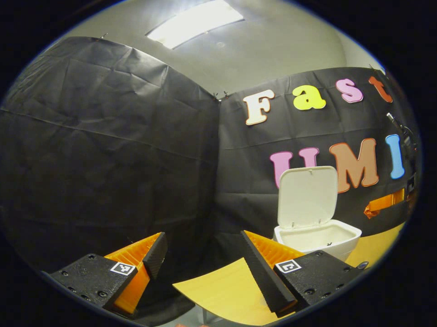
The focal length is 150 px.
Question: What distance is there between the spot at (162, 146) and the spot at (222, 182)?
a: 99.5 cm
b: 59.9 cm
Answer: b

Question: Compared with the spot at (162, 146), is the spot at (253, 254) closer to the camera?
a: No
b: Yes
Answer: b

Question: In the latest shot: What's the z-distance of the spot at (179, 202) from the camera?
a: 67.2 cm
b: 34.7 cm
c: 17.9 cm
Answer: a

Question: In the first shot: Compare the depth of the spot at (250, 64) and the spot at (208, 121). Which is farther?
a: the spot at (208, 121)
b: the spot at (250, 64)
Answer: b

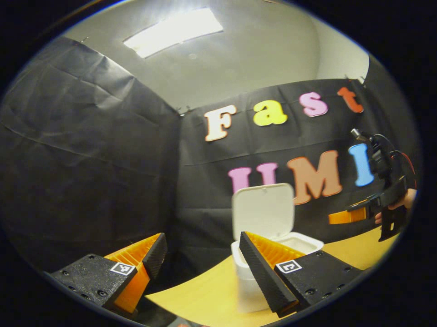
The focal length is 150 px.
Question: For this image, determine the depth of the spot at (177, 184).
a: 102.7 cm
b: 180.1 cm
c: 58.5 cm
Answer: a

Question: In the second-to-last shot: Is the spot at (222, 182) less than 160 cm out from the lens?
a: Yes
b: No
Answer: a

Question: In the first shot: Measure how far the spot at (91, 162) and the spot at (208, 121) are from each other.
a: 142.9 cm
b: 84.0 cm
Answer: b

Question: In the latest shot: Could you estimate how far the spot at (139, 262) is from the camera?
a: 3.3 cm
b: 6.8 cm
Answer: b

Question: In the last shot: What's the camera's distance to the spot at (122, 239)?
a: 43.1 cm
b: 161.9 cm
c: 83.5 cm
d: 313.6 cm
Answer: a

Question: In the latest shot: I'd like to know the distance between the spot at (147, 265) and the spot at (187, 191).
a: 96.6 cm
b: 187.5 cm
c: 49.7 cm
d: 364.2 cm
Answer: a

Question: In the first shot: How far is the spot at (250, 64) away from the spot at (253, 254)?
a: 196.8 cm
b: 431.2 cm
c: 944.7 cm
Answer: a

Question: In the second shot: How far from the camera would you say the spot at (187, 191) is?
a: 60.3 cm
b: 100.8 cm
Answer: b

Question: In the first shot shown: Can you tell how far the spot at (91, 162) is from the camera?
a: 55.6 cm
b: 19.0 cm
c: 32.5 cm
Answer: c

